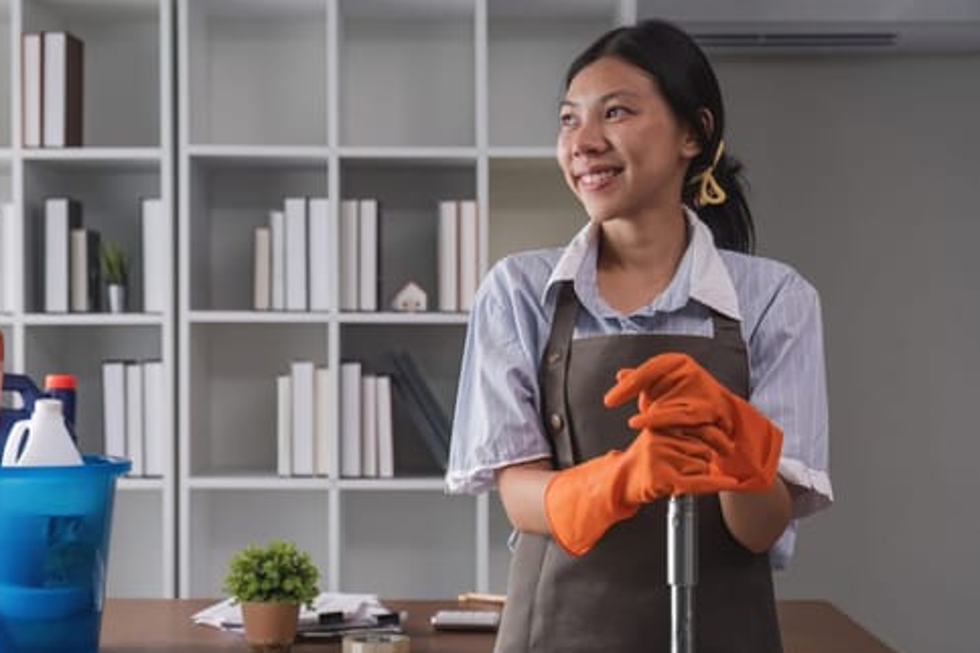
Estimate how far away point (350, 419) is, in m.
3.783
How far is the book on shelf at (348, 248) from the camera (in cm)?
380.3
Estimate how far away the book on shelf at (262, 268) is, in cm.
383.2
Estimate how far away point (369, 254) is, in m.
3.805
